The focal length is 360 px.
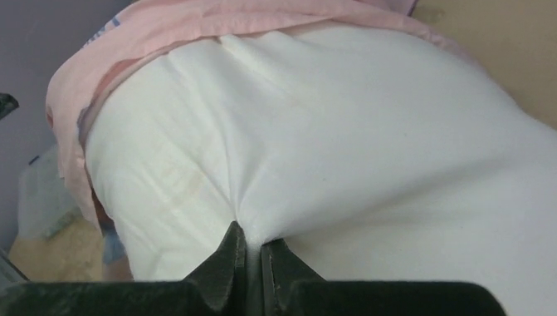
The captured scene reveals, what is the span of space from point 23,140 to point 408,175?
27.98 inches

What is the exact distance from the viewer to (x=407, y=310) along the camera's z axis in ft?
0.111

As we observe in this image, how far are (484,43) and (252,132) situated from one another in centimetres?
31.7

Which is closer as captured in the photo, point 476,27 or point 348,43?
point 348,43

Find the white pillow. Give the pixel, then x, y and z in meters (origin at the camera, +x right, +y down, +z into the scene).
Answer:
(357, 128), at (0.036, -0.013, 0.166)

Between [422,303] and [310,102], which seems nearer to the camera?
[422,303]

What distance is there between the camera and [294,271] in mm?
90

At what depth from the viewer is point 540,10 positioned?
35.8 centimetres

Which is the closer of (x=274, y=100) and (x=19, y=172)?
(x=274, y=100)

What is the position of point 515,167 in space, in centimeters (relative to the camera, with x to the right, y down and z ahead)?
(10.5, 0.4, 16.5)

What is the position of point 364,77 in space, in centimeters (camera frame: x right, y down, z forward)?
(4.3, -4.0, 18.5)

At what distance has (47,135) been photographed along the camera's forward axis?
2.182 ft

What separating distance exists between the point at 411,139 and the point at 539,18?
296 millimetres

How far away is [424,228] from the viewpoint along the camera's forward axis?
159 millimetres

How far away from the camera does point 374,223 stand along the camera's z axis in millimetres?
156

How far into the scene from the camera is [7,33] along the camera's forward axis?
22.92 inches

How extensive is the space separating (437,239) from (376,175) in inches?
1.57

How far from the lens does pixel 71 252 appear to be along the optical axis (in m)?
0.546

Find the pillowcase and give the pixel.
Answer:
(248,3)
